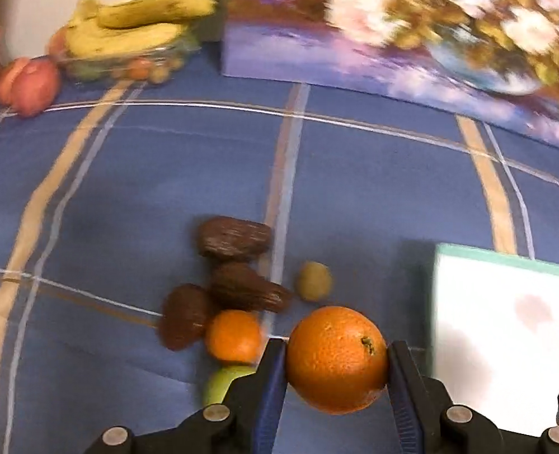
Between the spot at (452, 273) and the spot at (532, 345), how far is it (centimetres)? The distance is about 9.7 centimetres.
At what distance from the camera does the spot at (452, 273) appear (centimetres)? It's about 24.8 centimetres away.
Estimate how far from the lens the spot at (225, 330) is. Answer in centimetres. Depth: 19.7 centimetres.
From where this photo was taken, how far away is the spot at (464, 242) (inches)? 10.4 inches or so.
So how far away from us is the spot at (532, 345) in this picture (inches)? 8.4 inches, roughly.
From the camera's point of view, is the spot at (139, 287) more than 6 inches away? Yep.
